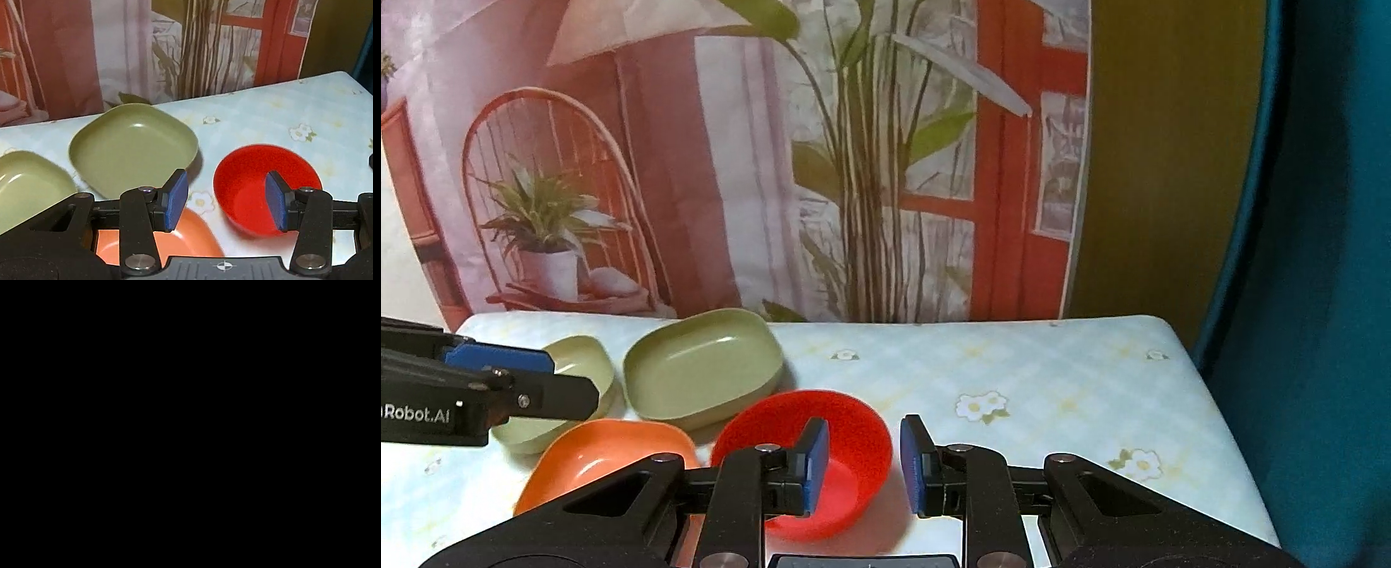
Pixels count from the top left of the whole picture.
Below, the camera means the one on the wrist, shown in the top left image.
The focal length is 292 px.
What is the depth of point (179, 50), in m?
0.472
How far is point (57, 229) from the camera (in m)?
0.073
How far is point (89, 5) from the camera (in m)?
0.374
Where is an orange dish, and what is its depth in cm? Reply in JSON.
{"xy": [195, 237], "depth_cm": 26.9}
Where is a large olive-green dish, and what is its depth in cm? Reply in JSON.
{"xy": [134, 144], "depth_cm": 36.7}
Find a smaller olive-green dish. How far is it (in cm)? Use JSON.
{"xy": [13, 194], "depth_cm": 27.1}
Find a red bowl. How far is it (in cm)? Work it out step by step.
Location: (250, 178)
Edges: (232, 221), (290, 150)
Span in the image = √((290 - 232)² + (221 - 150)²) = 92 px
True span ≈ 10.4 cm
Depth = focal length × true span / span in the image = 292 × 10.4 / 92 = 33.0 cm
